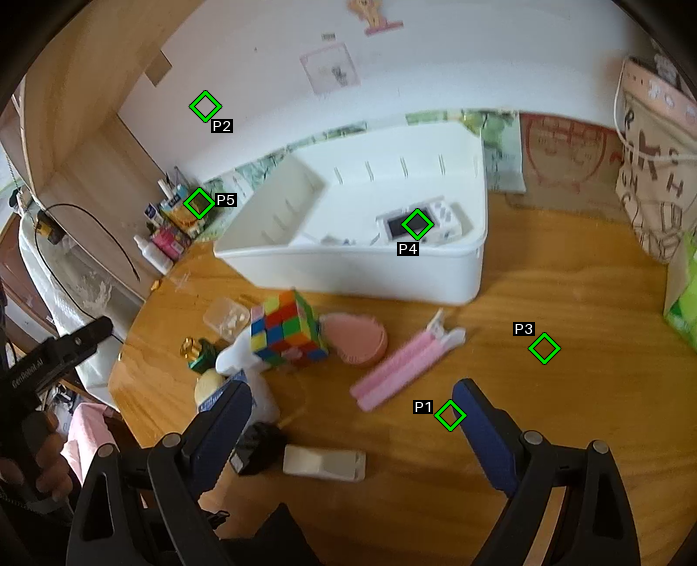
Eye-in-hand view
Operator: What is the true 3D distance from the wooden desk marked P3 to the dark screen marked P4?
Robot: I'd say 18.1 centimetres.
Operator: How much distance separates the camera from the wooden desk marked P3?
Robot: Approximately 18.5 centimetres.
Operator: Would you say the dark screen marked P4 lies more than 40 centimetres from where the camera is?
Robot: nope
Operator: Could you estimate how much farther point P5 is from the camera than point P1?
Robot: Just about 38.2 centimetres.
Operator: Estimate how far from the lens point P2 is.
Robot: Roughly 33.9 centimetres.
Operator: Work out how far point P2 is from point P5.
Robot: Close to 28.4 centimetres.
